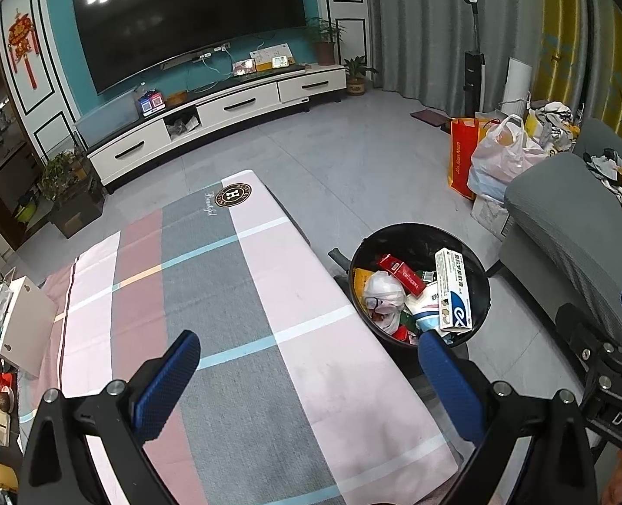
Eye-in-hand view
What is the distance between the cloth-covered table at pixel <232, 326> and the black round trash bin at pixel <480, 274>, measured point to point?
They're about 38.1 cm apart.

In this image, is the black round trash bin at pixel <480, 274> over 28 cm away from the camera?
yes

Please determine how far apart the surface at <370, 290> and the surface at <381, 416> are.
Close to 18.3 cm.

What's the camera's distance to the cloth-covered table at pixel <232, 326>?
About 34.9 cm.

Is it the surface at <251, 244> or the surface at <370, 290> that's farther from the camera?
The surface at <251, 244> is the more distant one.

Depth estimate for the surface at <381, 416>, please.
25.4 cm, roughly.

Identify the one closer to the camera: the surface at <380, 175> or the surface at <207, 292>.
The surface at <207, 292> is nearer the lens.

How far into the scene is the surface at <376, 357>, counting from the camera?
That's 30.4 cm.

